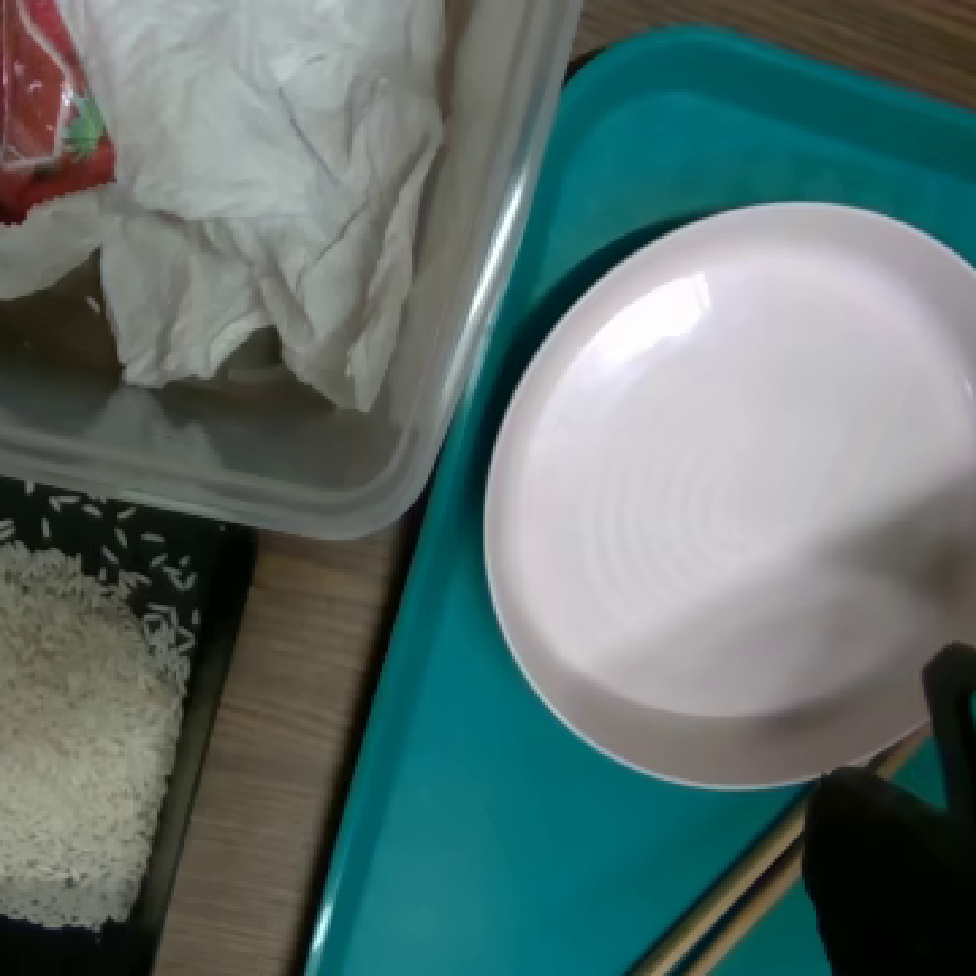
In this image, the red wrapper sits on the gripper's left.
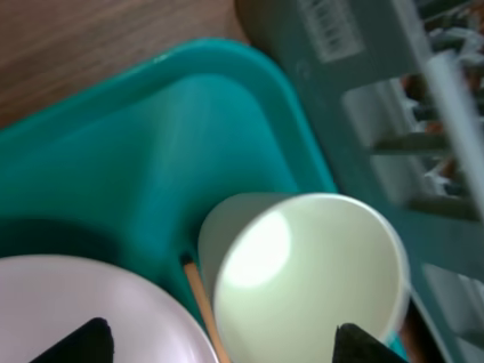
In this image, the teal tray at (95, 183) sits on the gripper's left.
